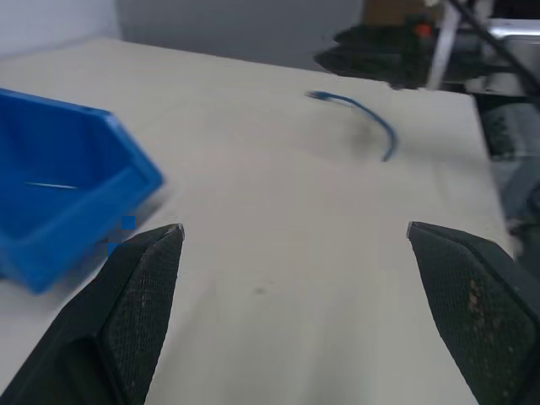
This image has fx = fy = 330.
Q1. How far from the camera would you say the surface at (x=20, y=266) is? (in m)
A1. Somewhere near 0.171 m.

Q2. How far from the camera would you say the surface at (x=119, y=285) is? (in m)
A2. Somewhere near 0.065 m.

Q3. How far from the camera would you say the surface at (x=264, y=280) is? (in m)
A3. Somewhere near 0.217 m.

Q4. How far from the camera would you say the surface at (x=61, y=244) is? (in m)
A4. Somewhere near 0.186 m.

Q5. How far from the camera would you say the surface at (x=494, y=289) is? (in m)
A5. Somewhere near 0.065 m.

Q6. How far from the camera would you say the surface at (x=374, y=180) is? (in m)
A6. Somewhere near 0.318 m.

